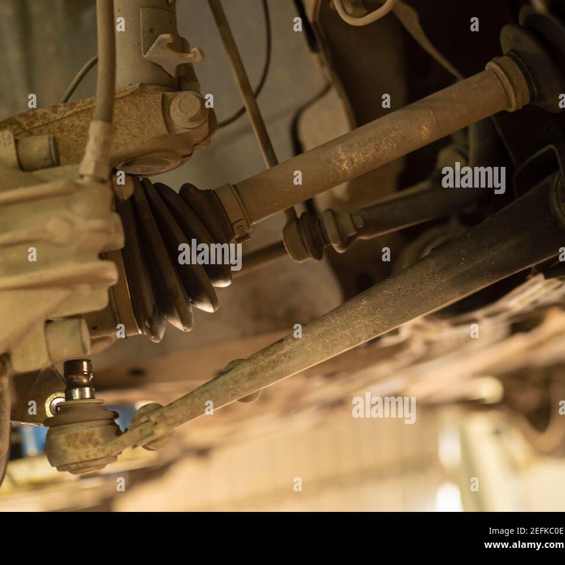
### depth from camera for the greasy metal part @ (378, 309)
Answer in m.
0.694

